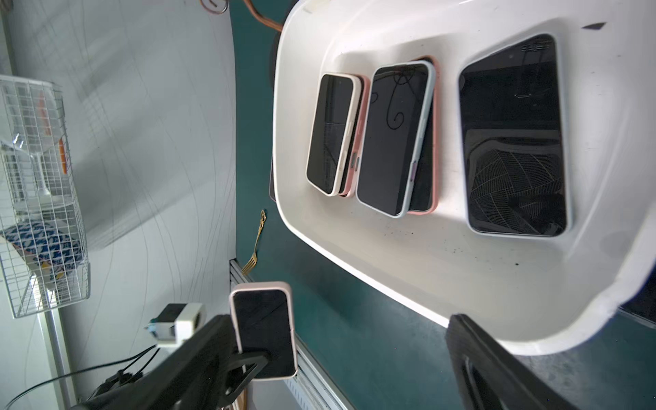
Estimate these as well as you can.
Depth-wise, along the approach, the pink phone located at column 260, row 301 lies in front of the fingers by 14.6 cm.
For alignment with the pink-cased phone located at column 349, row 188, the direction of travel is right.
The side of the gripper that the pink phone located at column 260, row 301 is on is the left.
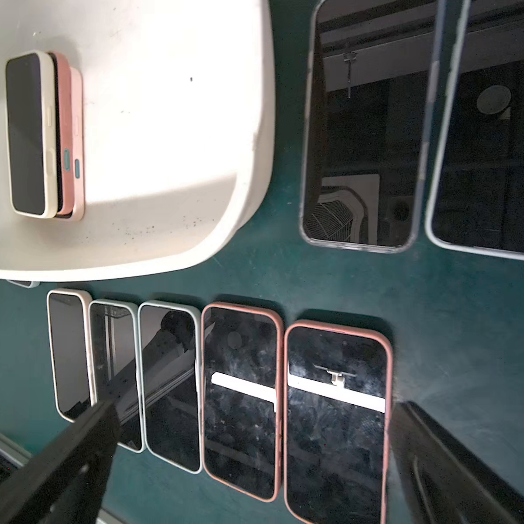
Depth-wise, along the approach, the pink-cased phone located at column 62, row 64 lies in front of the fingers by 27.3 cm.
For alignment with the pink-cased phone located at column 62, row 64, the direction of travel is left.
